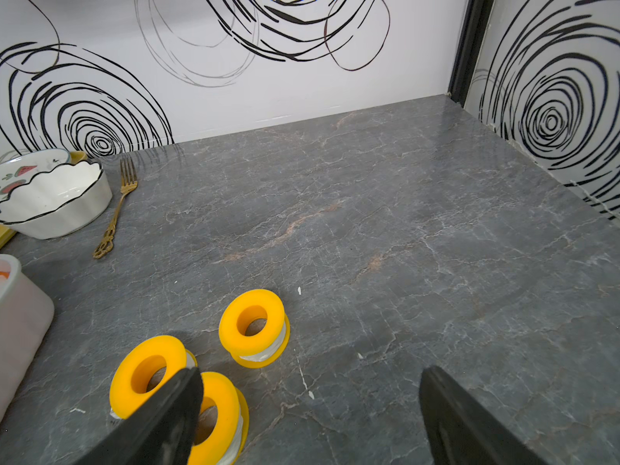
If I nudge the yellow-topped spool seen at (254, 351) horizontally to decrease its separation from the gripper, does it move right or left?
right
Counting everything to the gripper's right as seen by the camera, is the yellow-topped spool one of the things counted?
no
